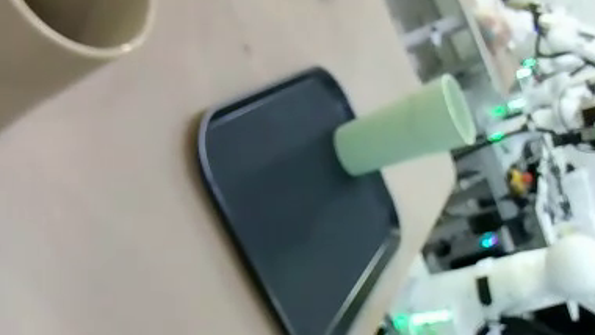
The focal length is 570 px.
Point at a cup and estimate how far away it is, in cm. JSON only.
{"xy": [431, 121], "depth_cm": 64.2}
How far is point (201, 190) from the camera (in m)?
0.47
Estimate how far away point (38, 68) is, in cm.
19.3
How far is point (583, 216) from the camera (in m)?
2.54
